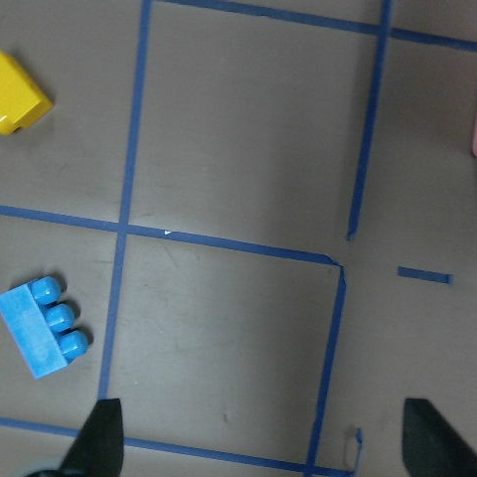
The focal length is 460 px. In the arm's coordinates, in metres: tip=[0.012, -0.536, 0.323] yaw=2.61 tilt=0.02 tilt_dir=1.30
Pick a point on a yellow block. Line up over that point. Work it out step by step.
Yellow block: at (3, 86)
Going straight down, the gripper lands at: (240, 257)
Gap right in the picture: about -0.224 m
Gap up in the picture: about 0.170 m
Picture right, in the arm's axes = (cos(yaw), sin(yaw)) = (cos(2.61), sin(2.61)) = (-0.862, 0.507)
Picture up, in the arm's axes = (-sin(yaw), cos(yaw)) = (-0.507, -0.862)
Move = gap right * picture right + gap up * picture up = -0.224 * (-0.862, 0.507) + 0.170 * (-0.507, -0.862) = (0.107, -0.260) m
New position = tip + move = (0.012, -0.536) + (0.107, -0.260) = (0.119, -0.796) m
Length of the move = sqrt(0.107^2 + (-0.260)^2) = 0.281 m
Lined up before moving (within 0.02 m)? 0.281 >= 0.02, so no
